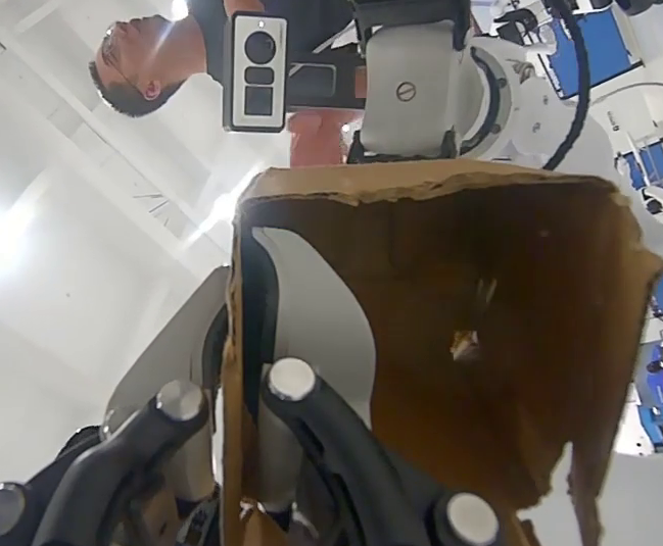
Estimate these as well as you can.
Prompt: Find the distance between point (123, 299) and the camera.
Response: about 391 centimetres

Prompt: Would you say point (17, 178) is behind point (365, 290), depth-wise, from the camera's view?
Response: yes

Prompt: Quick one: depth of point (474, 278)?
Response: about 19 centimetres

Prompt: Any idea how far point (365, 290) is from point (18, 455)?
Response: about 404 centimetres

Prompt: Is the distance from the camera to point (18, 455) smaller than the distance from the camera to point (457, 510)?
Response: no

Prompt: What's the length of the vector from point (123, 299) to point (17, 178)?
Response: about 134 centimetres

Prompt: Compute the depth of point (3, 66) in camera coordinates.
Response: about 363 centimetres

